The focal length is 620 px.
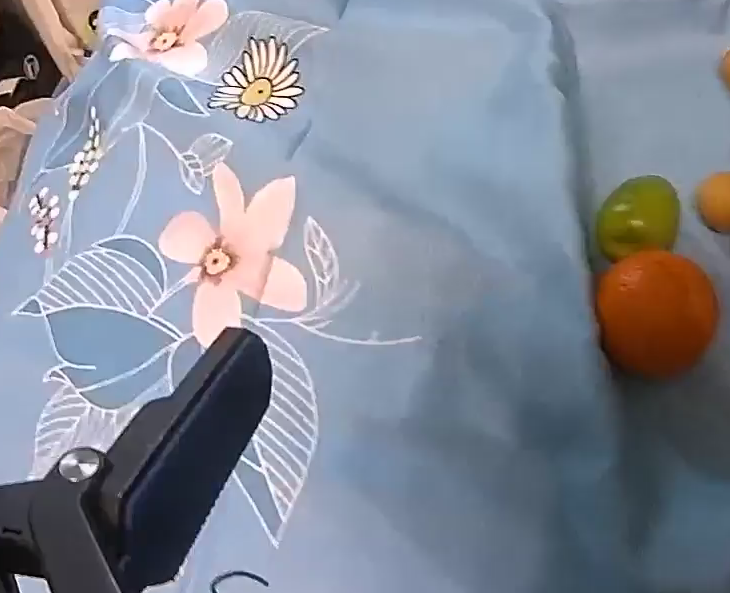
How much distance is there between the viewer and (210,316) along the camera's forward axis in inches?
10.53

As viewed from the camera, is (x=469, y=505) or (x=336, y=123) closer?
(x=469, y=505)

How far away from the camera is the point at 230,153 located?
0.302 m

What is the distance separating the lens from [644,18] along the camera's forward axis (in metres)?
0.274

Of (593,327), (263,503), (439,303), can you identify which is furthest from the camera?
(439,303)

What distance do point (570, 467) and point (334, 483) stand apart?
0.084 m

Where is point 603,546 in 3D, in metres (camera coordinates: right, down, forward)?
(0.064, 0.078, 0.163)

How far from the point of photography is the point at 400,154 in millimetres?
284

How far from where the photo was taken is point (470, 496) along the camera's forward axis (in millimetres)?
202

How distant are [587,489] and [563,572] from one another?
1.22 inches

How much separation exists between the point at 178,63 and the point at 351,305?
0.220 meters

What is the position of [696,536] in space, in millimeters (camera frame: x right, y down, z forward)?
(91, 77, 154)

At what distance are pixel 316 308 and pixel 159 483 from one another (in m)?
0.175

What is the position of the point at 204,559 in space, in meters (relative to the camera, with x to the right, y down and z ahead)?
(-0.065, 0.100, 0.213)

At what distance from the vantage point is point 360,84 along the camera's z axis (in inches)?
12.32

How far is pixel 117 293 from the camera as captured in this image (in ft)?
0.943

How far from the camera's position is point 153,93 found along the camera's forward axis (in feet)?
1.086

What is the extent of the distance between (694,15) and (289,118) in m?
0.227

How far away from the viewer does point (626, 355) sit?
0.625 ft

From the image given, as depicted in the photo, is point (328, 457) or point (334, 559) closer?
point (334, 559)

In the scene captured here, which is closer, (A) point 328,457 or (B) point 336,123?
(A) point 328,457

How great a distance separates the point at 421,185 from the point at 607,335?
0.114 meters

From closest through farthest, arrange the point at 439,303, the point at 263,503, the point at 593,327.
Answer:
the point at 593,327 → the point at 263,503 → the point at 439,303
